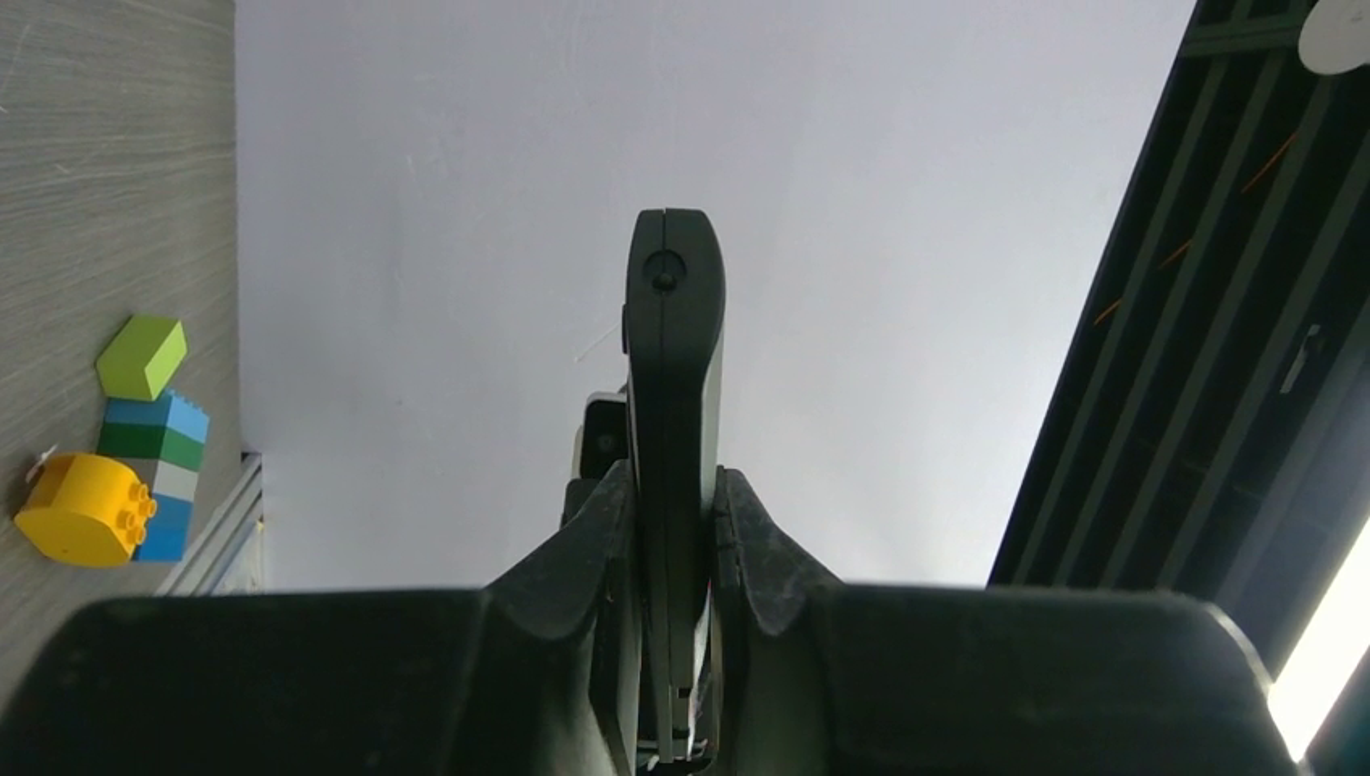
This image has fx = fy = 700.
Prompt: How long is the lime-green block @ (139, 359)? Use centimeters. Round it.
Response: 6 cm.

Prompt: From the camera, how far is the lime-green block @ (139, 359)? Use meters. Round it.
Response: 0.40 m.

